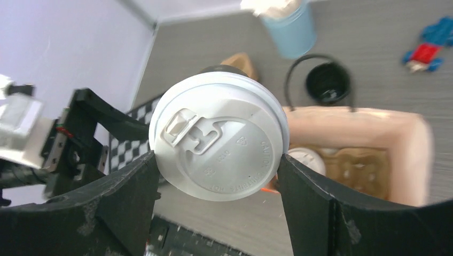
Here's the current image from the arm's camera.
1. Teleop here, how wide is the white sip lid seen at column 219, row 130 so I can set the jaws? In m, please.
approximately 0.080 m
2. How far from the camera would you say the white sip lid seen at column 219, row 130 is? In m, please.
approximately 0.129 m
